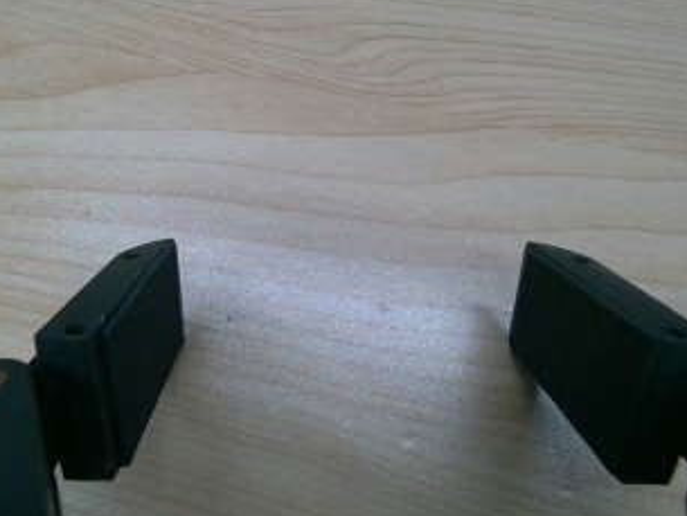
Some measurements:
Q1. How far back from the lens is the spot at (370,156) (centimeters)?
A1. about 13.0 centimetres

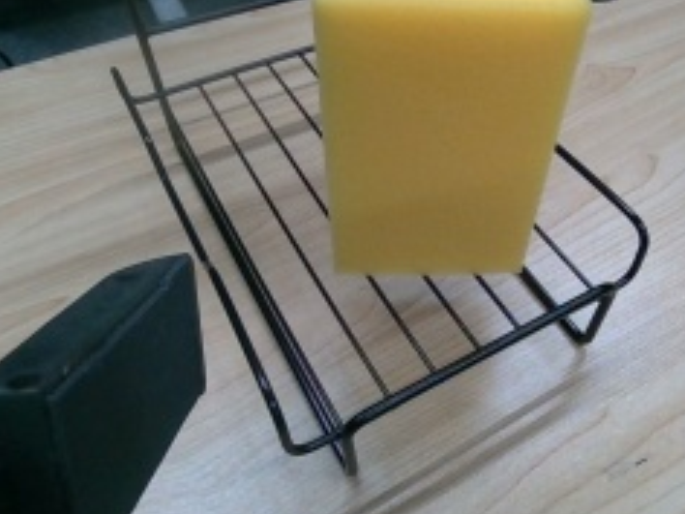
Q2. How far back from the lens is the spot at (85,309) (centimeters)?
A2. about 8.2 centimetres

